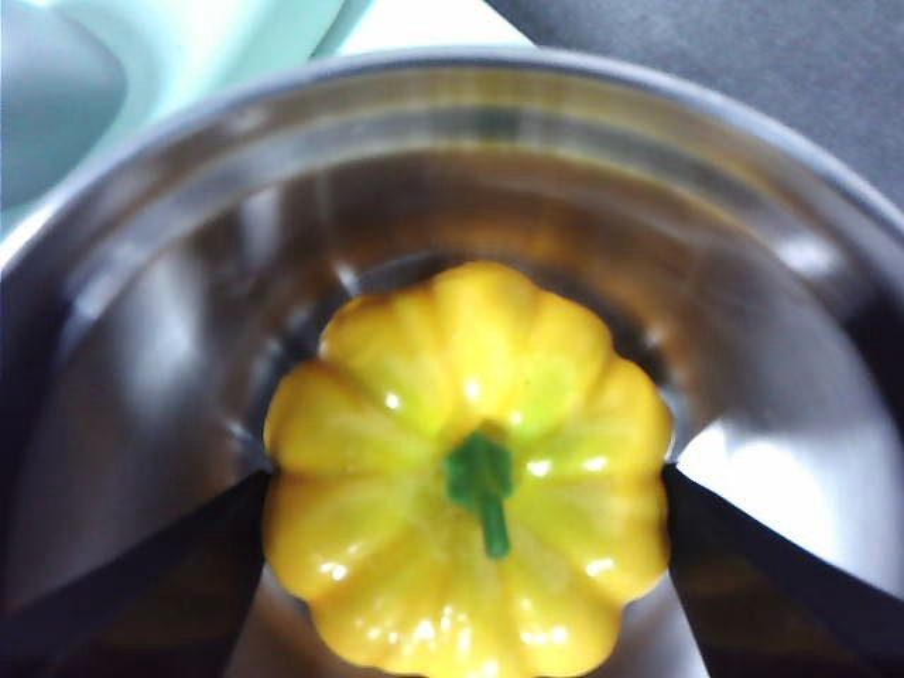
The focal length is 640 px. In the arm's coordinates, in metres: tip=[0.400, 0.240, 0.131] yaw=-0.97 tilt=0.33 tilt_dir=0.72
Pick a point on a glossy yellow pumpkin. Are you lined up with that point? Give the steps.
Glossy yellow pumpkin: pixel (469, 464)
Spot straight below the gripper: (468, 489)
Gap right in the picture: about 0.001 m
Gap up in the picture: about 0.012 m
Picture right, in the arm's axes = (cos(yaw), sin(yaw)) = (cos(-0.97), sin(-0.97)) = (0.565, -0.825)
Picture up, in the arm's axes = (-sin(yaw), cos(yaw)) = (0.825, 0.565)
Move = gap right * picture right + gap up * picture up = 0.001 * (0.565, -0.825) + 0.012 * (0.825, 0.565) = (0.010, 0.006) m
Target = tip + move = (0.400, 0.240) + (0.010, 0.006) = (0.410, 0.246) m
Distance to move = sqrt(0.010^2 + 0.006^2) = 0.012 m
Lined up (within 0.02 m)? 0.012 < 0.02, so yes
